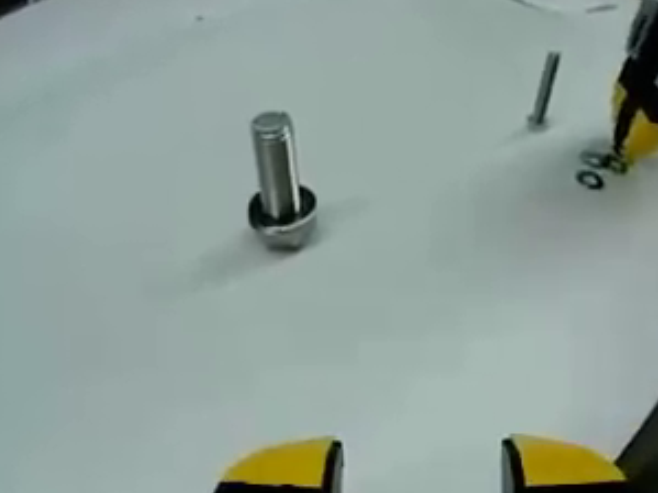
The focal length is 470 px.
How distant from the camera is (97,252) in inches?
9.86

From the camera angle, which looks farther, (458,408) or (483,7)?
(483,7)

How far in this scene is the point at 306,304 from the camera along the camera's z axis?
218 mm

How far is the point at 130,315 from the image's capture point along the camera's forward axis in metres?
0.219

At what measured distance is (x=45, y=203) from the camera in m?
0.286

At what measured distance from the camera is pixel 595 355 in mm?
185

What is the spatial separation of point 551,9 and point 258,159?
556mm

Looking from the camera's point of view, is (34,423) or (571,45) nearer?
(34,423)

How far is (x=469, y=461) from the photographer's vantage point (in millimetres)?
160

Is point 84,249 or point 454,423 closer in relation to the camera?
point 454,423

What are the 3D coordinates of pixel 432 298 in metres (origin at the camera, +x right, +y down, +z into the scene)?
(0.049, 0.025, 0.216)

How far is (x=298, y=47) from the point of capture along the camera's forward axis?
43.3 cm

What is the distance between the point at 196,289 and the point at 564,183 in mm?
230

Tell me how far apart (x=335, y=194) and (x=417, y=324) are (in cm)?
9.9

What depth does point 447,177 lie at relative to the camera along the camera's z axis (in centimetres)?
28.0

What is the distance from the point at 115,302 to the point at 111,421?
0.217 ft

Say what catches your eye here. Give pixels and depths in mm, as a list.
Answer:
- bigger bolt [278, 183]: 221 mm

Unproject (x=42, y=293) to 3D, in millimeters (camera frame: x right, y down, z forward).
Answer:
(-166, 27, 230)
